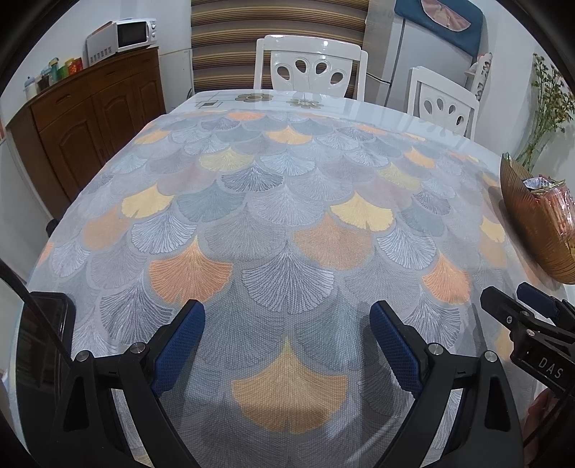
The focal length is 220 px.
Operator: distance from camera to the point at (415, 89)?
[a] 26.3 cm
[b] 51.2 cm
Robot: b
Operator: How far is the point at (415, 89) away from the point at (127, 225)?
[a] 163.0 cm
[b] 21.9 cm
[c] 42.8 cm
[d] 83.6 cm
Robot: d
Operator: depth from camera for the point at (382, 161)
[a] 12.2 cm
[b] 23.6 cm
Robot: b
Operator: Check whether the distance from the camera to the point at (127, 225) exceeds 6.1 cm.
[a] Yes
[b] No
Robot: a
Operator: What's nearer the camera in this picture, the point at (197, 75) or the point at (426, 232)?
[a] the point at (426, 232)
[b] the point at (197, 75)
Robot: a
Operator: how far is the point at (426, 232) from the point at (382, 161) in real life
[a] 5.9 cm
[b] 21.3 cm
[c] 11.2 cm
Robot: c
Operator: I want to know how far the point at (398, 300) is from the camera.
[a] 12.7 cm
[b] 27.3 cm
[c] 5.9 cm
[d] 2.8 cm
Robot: a
